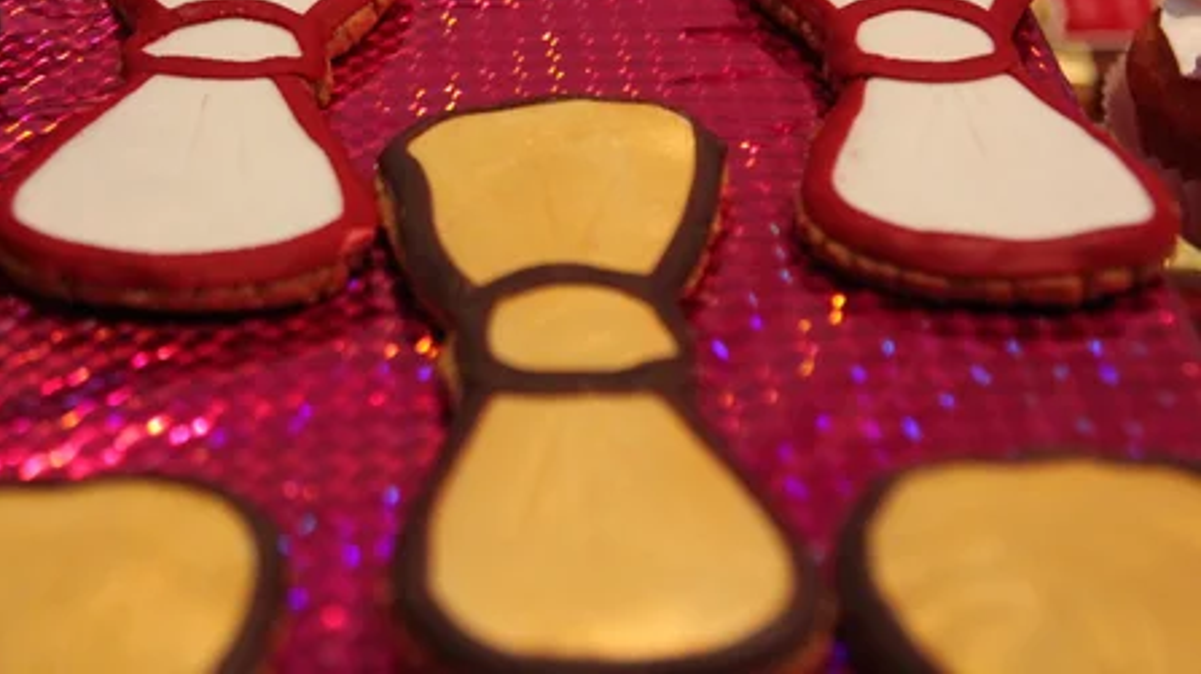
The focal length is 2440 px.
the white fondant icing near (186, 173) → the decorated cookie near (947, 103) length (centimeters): 11.5
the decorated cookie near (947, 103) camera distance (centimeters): 36.9
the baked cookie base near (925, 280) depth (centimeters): 34.3
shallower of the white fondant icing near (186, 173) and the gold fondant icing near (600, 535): gold fondant icing
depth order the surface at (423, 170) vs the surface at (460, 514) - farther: surface at (423, 170)
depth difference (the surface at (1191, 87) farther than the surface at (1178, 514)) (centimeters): 10.4
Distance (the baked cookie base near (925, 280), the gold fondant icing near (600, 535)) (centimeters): 7.1
